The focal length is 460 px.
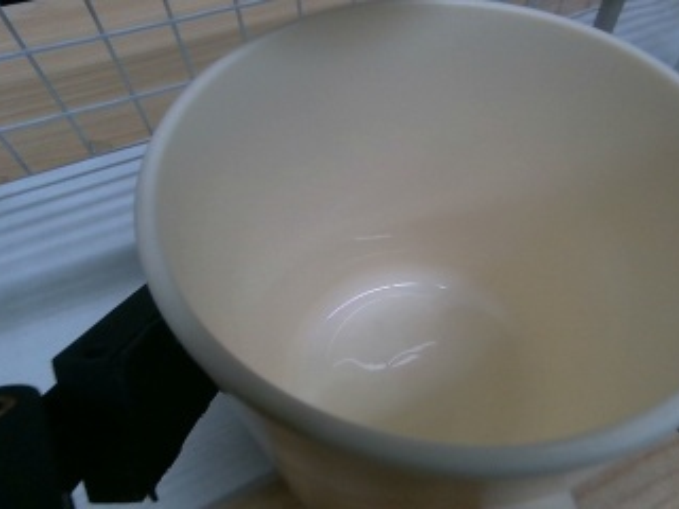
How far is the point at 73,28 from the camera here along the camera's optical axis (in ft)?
0.98

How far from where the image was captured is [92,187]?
0.631 feet

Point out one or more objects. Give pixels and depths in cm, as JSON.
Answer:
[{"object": "cream cup", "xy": [457, 244], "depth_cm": 13.0}]

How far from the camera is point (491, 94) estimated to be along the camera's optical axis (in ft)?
0.32

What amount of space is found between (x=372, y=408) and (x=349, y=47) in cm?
8.2

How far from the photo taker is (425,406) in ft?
0.37

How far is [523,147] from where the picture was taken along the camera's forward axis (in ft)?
0.33

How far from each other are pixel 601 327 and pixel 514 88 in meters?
0.05

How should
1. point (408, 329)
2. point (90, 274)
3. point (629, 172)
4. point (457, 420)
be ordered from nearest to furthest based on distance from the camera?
point (629, 172)
point (457, 420)
point (408, 329)
point (90, 274)

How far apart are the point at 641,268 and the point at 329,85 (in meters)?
0.07

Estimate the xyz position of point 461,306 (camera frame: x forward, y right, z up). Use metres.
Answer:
(0.133, 0.036, -0.015)

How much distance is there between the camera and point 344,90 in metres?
0.10

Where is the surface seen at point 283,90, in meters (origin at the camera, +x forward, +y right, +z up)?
(0.090, -0.011, 0.032)

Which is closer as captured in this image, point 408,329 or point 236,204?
point 236,204

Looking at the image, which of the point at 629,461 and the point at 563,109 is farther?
the point at 629,461

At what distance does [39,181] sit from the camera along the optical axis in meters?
0.20

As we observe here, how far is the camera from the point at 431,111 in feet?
0.33

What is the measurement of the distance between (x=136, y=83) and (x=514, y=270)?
23.0cm
